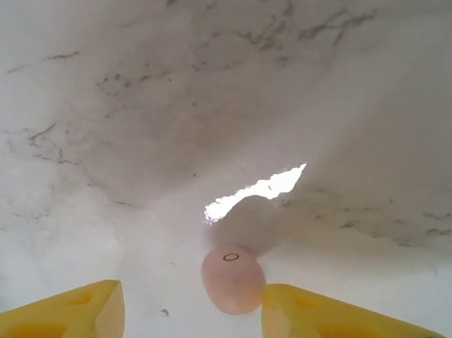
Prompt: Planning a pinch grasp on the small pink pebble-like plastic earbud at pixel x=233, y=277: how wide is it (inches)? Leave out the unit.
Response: 0.7

